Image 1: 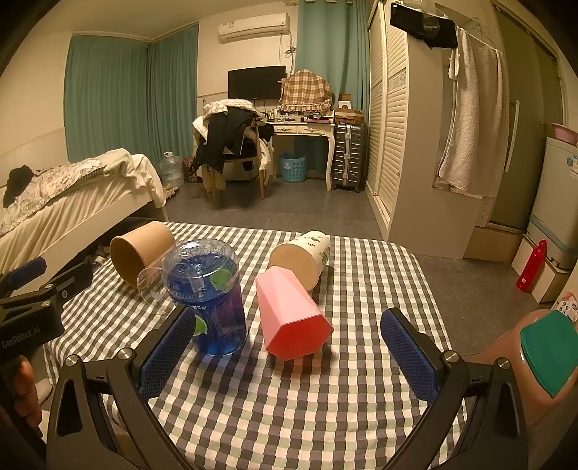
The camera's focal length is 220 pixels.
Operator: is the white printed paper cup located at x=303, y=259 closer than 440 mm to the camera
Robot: yes
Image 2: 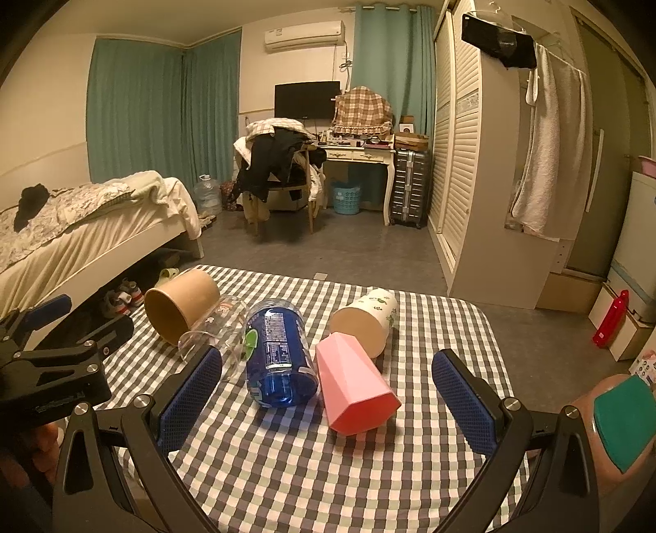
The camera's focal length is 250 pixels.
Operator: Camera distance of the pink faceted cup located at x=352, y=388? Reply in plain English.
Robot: 199 mm, roughly.
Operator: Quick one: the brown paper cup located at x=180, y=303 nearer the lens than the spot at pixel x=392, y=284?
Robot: yes
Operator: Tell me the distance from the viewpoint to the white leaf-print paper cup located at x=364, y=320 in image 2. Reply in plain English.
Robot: Around 277 mm.
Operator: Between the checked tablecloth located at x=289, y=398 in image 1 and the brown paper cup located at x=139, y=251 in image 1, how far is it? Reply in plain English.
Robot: The distance is about 260 mm.
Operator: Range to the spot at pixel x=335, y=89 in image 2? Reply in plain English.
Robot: Maybe 2141 mm.
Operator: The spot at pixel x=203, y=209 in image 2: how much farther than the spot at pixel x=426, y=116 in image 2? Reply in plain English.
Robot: 433 mm, approximately.
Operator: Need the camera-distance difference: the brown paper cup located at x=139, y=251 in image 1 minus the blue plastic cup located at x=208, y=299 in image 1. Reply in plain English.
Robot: 85 mm farther.
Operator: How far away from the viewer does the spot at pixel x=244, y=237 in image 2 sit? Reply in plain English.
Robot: I'd estimate 2034 mm.
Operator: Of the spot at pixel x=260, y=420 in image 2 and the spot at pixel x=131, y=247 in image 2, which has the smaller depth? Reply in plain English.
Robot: The spot at pixel x=260, y=420 in image 2, it seems.
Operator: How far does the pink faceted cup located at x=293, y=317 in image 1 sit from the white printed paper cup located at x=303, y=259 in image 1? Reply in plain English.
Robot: roughly 98 mm
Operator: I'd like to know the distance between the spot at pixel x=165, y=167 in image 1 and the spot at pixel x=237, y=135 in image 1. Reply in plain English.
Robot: Roughly 1509 mm.
